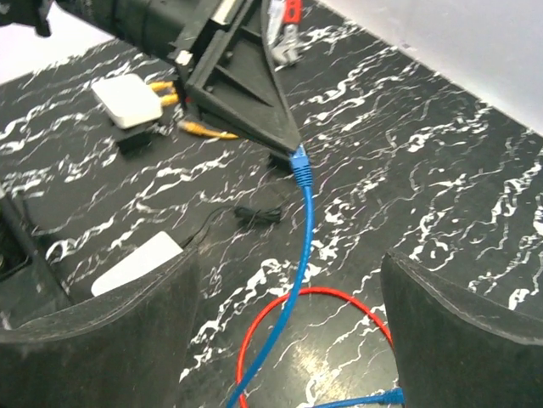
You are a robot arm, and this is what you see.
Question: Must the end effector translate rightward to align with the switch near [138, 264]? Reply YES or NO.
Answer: NO.

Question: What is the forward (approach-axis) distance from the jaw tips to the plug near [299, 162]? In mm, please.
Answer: Approximately 114mm.

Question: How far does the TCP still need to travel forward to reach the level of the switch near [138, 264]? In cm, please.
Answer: 14.9cm.

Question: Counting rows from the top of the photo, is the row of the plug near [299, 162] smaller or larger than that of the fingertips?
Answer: The row number is smaller for the plug near [299, 162].

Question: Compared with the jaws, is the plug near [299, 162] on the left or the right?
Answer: I'd say right.

